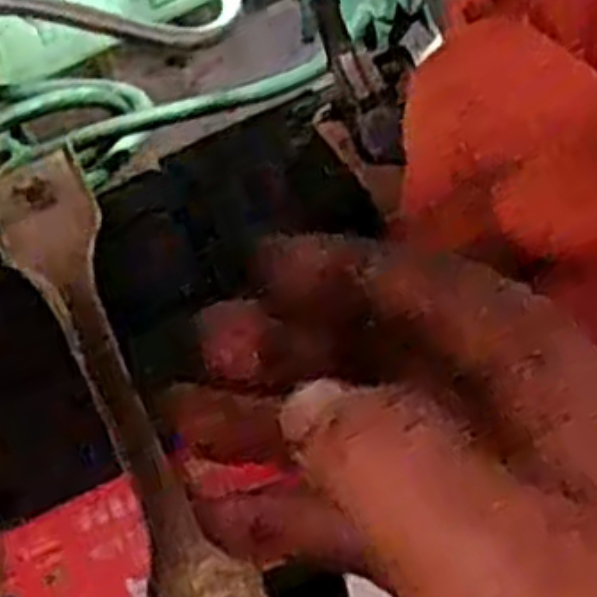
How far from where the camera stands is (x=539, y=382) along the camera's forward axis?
0.196m

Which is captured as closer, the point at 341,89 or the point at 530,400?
the point at 530,400

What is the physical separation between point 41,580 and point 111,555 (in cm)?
1.9

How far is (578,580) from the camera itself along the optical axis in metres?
0.165

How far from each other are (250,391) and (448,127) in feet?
0.244

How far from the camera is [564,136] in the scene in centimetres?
23.9

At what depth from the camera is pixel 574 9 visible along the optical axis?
0.272 meters

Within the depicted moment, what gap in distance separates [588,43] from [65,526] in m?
0.180

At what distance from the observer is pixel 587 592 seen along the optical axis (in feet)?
0.537

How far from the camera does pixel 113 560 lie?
0.981ft

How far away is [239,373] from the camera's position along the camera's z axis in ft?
0.812

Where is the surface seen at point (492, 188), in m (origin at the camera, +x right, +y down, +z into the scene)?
(0.042, -0.024, 0.246)

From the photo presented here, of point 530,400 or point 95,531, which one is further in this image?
point 95,531

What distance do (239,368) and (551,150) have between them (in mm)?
81

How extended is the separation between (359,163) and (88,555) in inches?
4.90

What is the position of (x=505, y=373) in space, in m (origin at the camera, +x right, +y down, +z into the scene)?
(0.036, 0.013, 0.200)

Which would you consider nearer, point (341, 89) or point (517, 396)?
point (517, 396)

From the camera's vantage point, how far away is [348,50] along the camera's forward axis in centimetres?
30.0

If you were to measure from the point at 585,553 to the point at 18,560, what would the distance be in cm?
17.8

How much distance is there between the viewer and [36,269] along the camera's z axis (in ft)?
1.015

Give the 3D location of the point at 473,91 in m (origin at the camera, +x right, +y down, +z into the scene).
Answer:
(0.039, -0.047, 0.255)
